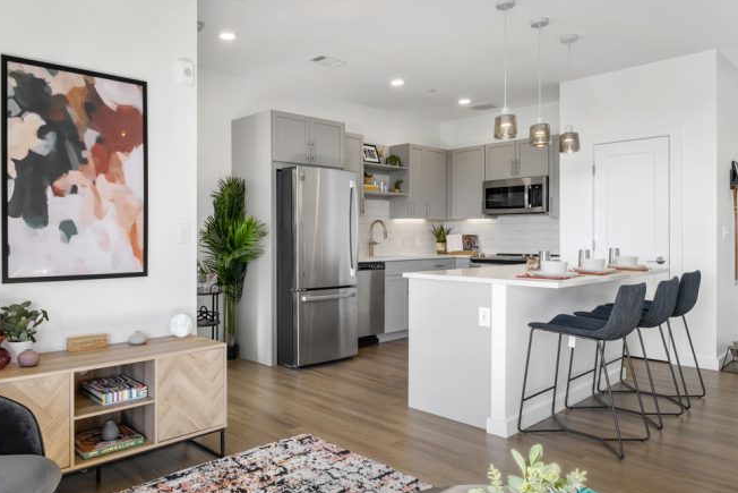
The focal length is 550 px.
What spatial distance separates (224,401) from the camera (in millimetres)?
2862

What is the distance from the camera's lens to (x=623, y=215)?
5.92m

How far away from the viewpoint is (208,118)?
526cm

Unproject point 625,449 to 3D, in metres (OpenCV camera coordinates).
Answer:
(1.40, 1.14, 3.42)

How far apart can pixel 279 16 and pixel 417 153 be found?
352 centimetres

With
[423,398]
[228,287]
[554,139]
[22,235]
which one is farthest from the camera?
[554,139]

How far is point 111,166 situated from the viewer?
109 inches

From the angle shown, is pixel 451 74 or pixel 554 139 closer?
pixel 451 74

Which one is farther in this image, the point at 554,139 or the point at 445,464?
the point at 554,139

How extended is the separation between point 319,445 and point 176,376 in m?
0.94

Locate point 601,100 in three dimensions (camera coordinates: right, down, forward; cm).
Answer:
(226, -147, 604)

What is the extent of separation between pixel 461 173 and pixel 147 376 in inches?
230

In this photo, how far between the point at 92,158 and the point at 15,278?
28.7 inches

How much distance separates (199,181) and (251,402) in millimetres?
2301

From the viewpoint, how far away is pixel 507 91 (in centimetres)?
674

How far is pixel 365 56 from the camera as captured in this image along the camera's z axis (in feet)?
16.8

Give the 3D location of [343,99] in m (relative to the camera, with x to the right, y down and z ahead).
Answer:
(-0.35, -1.79, 6.72)

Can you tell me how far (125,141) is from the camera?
112 inches

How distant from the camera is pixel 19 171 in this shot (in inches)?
96.1

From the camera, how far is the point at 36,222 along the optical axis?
249cm

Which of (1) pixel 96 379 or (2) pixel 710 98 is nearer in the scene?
(1) pixel 96 379

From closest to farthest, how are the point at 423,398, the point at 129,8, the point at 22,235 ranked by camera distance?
1. the point at 22,235
2. the point at 129,8
3. the point at 423,398

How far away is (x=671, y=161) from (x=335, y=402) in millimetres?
3872
